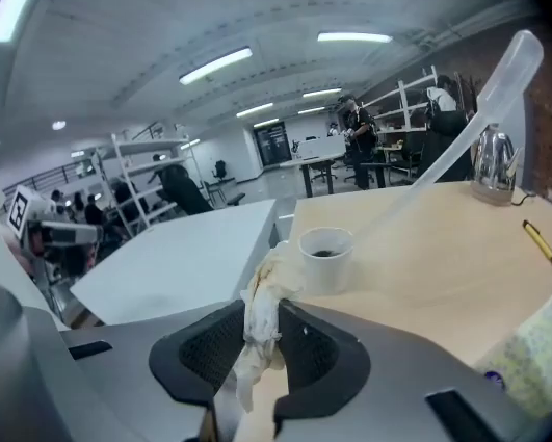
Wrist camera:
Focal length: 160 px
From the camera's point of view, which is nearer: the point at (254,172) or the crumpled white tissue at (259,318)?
the crumpled white tissue at (259,318)
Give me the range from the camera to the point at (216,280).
roughly 0.8 feet
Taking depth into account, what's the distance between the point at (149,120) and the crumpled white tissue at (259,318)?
roughly 16.1 feet
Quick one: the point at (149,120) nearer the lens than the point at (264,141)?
yes
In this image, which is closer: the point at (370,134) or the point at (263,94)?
the point at (370,134)
